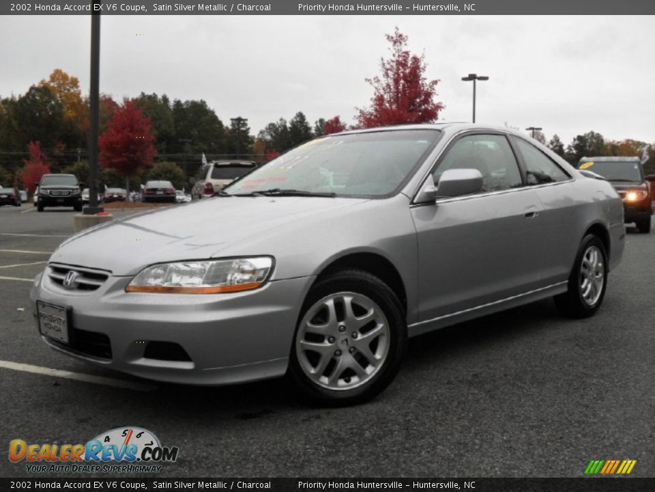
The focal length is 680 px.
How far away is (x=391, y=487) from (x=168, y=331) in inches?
45.8

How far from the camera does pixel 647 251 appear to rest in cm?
1077

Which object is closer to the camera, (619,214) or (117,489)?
(117,489)

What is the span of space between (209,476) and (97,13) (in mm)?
9436

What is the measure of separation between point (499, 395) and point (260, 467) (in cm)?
144

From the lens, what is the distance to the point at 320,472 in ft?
8.68

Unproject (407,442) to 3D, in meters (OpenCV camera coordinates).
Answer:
(0.35, 0.85, 2.92)

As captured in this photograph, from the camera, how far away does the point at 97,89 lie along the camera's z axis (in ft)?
35.1

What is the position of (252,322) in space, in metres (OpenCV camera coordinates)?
(-0.34, 0.35, 3.05)

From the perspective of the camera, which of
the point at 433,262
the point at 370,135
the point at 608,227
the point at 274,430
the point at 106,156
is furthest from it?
the point at 106,156

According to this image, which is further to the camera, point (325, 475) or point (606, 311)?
point (606, 311)

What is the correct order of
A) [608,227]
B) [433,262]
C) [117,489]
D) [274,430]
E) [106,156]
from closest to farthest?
[117,489] < [274,430] < [433,262] < [608,227] < [106,156]

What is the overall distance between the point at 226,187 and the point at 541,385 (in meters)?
2.50

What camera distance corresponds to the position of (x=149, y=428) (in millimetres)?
3125

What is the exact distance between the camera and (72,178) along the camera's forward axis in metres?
31.2

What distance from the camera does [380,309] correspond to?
3504 mm

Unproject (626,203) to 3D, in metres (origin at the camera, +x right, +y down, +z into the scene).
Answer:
(6.32, -0.89, 14.34)

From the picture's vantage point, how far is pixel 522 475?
261 centimetres

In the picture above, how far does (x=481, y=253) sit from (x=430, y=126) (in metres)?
0.95

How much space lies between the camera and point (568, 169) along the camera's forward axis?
539 centimetres

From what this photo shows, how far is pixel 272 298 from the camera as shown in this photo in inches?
122

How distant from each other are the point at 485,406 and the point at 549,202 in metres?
2.03

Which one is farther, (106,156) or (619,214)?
(106,156)
